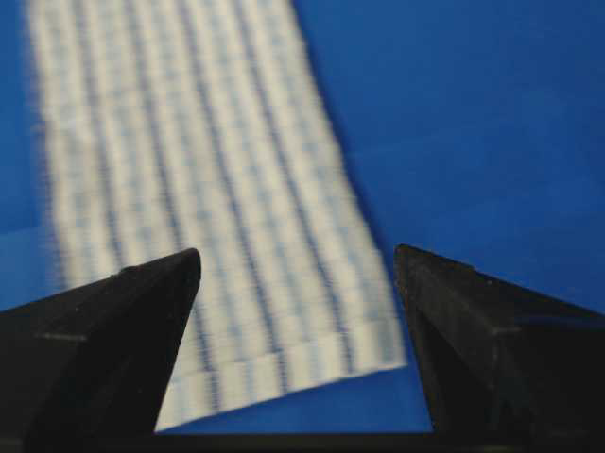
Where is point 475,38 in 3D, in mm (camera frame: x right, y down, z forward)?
(84, -94, 292)

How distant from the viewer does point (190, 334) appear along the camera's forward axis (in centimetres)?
24.7

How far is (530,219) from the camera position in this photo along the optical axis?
251 millimetres

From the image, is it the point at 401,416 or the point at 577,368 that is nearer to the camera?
the point at 577,368

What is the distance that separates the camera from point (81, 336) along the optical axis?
0.085 m

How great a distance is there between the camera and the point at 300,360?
0.238m

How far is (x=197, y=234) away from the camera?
0.264 metres

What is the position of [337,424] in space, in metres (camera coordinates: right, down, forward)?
(0.014, 0.070, 0.228)

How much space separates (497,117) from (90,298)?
0.718 ft

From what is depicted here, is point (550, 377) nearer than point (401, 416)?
Yes

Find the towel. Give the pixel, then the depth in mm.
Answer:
[189, 208], 270 mm

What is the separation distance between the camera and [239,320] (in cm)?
24.7

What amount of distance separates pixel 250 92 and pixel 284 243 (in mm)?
79

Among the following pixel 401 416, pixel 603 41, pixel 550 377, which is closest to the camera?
pixel 550 377

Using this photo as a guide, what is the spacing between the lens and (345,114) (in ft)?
0.923

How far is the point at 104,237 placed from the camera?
0.269 metres

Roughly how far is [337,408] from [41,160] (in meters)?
0.178

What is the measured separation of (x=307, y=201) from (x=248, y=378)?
79 millimetres
